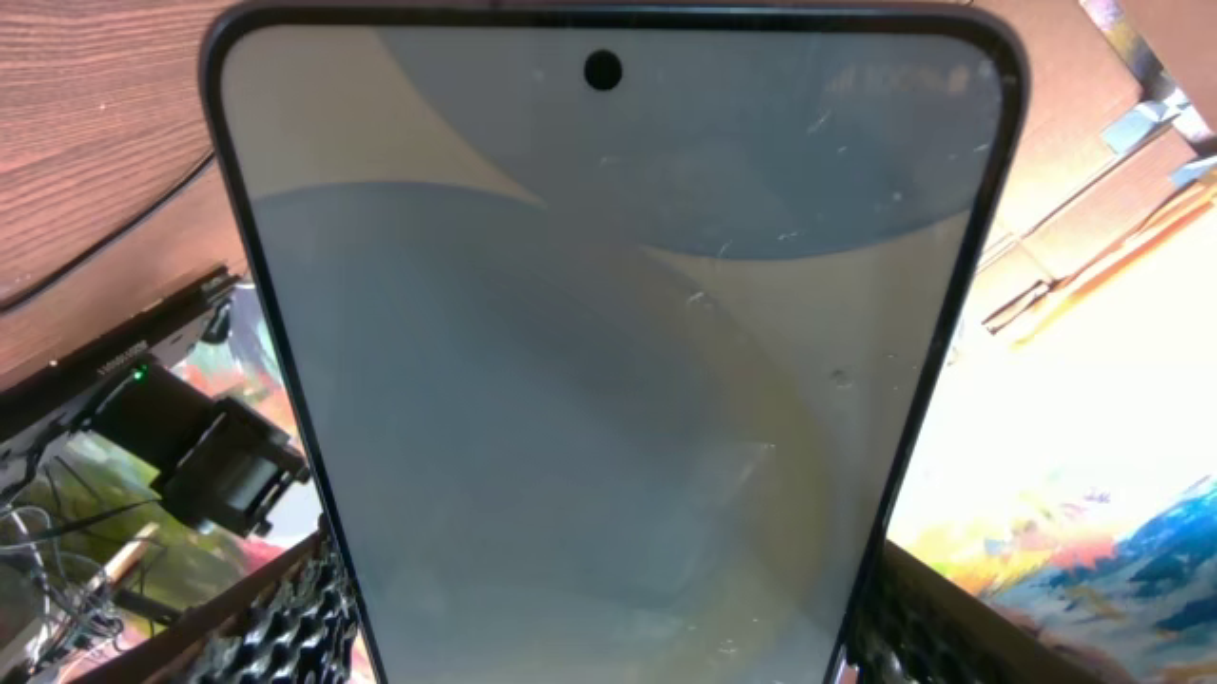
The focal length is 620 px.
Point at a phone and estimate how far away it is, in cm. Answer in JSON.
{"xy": [615, 217], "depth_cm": 6.4}
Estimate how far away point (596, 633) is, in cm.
9.4
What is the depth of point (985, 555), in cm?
123.1
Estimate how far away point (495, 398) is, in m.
0.075
